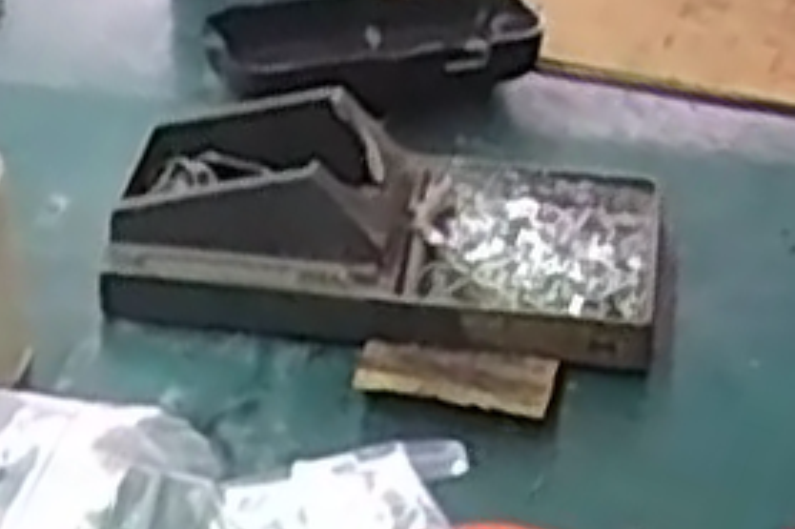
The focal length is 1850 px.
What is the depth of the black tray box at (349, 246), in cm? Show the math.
Edge pixels: (111, 211), (664, 270)
True size ≈ 16.5 cm
Size in the image = √((664 - 111)² + (270 - 211)²) = 556 px
Depth = focal length · true size / size in the image = 1850 · 16.5 / 556 = 54.9 cm
